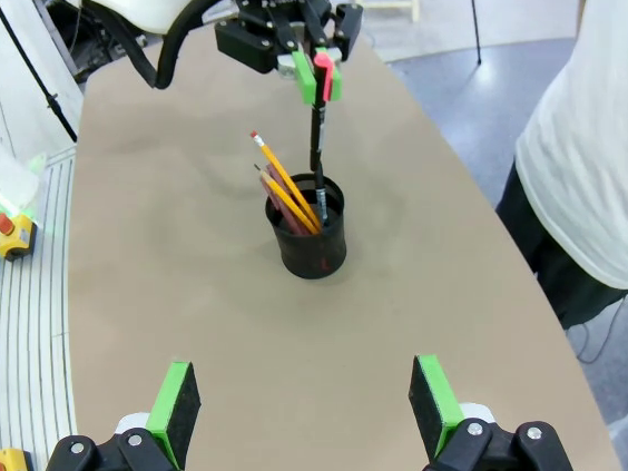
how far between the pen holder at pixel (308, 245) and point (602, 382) approximately 135.0 cm
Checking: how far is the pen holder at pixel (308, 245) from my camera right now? approximately 41.8 cm
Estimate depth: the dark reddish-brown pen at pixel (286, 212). approximately 43.4 cm
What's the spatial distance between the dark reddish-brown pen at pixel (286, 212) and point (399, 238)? approximately 15.5 cm
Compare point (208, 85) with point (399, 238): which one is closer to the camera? point (399, 238)
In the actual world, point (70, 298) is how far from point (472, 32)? approximately 278.3 cm
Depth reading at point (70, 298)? approximately 50.0 cm
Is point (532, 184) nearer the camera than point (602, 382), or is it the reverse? point (532, 184)
